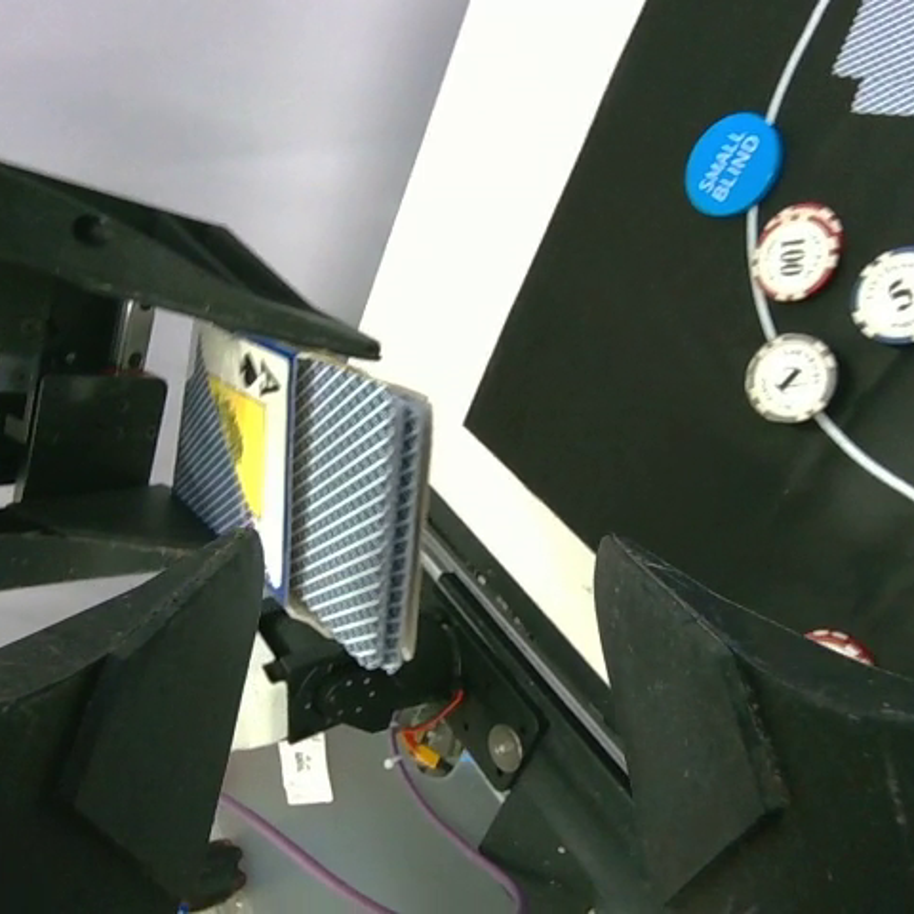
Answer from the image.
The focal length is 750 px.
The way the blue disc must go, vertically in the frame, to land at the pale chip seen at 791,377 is down.
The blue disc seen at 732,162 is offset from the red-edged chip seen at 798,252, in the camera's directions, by 2.0 centimetres left, 5.2 centimetres up and 2.8 centimetres forward.
